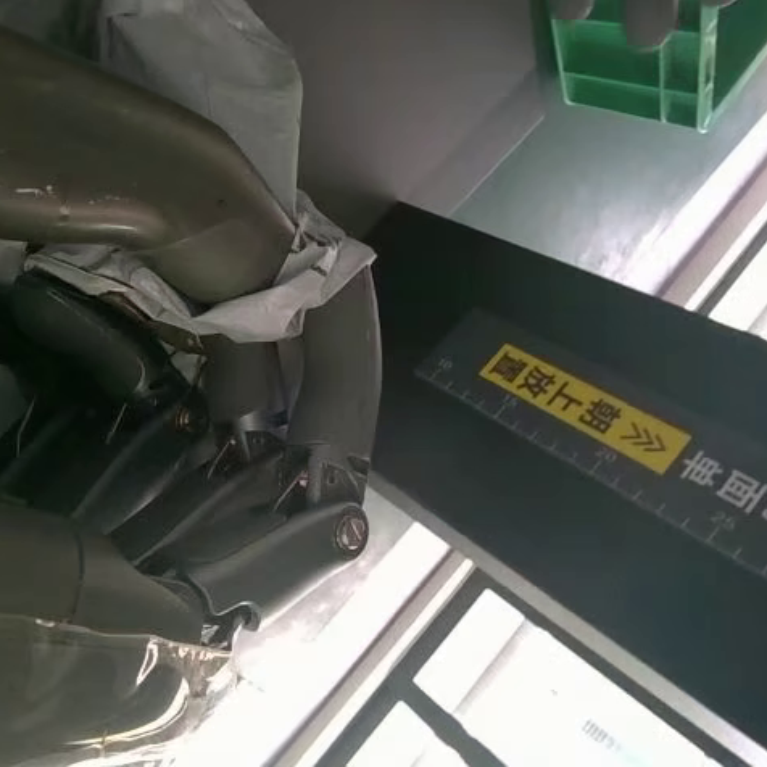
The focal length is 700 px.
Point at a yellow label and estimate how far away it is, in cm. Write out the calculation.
Location: (572, 400)
Endpoints: (490, 360), (678, 455)
Apparent size = sqrt((678 - 490)^2 + (455 - 360)^2) = 211 px
Physical size ≈ 8.1 cm
Distance from the camera = focal length * physical size / apparent size = 700 * 8.1 / 211 = 26.9 cm
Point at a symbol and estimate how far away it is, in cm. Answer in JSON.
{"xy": [648, 440], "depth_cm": 25.7}
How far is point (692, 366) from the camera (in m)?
0.262
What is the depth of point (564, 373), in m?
0.282
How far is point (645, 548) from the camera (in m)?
0.242
